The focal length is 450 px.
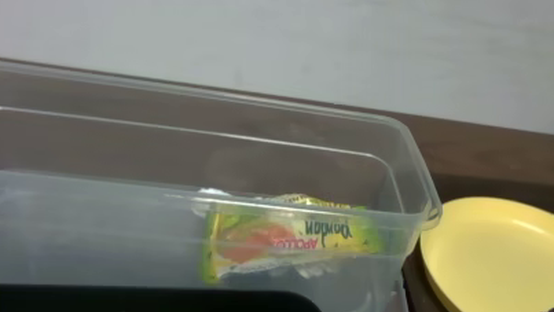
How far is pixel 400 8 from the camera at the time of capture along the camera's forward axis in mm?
540

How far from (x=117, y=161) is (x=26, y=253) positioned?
0.394 feet

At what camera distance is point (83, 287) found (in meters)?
0.245

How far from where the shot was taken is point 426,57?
56.6 centimetres

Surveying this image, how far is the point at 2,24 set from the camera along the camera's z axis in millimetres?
580

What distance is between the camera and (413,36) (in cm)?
55.4

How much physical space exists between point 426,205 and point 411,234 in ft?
0.062

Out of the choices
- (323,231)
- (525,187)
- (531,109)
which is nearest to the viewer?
(323,231)

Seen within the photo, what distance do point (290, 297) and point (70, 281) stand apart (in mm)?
127

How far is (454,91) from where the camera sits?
0.586 metres

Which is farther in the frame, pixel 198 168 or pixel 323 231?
pixel 198 168

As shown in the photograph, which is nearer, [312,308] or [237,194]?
[312,308]

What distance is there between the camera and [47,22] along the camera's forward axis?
1.890 ft

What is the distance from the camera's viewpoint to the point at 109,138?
35.8 centimetres

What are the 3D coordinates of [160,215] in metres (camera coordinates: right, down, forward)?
(-0.059, 0.030, 0.237)

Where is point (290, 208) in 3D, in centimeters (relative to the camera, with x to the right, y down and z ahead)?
(0.8, 2.7, 23.1)

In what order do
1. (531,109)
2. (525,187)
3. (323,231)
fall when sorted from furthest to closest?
(531,109), (525,187), (323,231)

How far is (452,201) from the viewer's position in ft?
1.293

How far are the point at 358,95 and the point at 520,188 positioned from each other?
24.2cm

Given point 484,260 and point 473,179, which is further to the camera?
point 473,179

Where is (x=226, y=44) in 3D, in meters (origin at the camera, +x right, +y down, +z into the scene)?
(-0.060, -0.138, 0.574)

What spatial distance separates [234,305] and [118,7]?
1.417 ft

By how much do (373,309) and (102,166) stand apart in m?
0.236
